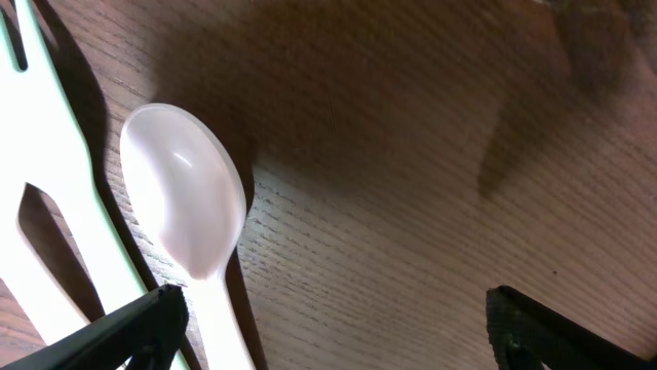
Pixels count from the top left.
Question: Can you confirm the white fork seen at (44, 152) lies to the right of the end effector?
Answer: no

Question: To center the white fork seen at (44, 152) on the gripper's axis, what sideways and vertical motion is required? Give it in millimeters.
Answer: left: 76, then up: 41

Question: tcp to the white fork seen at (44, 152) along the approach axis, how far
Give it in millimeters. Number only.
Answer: 12

